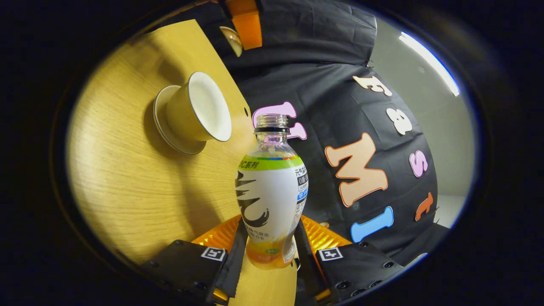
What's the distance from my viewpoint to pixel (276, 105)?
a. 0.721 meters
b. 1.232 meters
a. 0.721 meters
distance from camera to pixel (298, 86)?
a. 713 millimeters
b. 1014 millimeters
a. 713 millimeters
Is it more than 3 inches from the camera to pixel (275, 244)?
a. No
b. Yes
b. Yes
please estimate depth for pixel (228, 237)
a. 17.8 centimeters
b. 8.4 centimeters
b. 8.4 centimeters
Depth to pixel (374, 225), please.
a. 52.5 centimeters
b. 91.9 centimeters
a. 52.5 centimeters
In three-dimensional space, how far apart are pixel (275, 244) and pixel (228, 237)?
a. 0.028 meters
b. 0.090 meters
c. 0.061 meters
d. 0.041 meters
d. 0.041 meters
